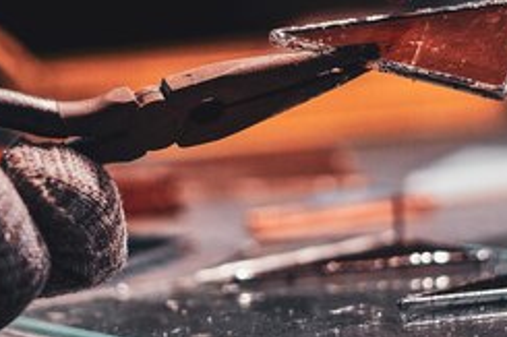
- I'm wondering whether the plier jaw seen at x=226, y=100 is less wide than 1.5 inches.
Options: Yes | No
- Yes
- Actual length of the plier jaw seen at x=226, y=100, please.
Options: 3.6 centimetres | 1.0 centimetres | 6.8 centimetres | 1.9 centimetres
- 6.8 centimetres
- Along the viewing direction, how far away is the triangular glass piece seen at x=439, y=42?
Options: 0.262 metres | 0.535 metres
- 0.535 metres
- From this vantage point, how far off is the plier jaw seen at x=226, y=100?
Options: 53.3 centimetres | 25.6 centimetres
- 53.3 centimetres
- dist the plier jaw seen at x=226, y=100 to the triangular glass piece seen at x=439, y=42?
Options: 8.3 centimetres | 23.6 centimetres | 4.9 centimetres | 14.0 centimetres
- 4.9 centimetres
